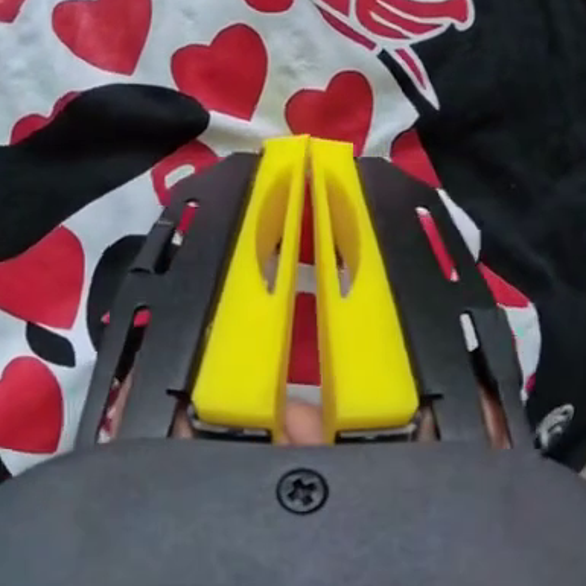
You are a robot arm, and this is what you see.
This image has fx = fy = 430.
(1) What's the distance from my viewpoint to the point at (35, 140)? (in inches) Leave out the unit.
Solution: 5.1
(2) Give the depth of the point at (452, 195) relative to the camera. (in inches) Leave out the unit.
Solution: 7.2
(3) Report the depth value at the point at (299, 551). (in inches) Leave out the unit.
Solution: 2.1
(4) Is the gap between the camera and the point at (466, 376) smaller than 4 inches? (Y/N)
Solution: Y.
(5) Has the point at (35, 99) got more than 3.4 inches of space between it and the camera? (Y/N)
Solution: Y.
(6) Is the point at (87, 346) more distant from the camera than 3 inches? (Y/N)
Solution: Y.
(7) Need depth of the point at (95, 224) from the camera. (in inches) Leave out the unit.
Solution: 5.7
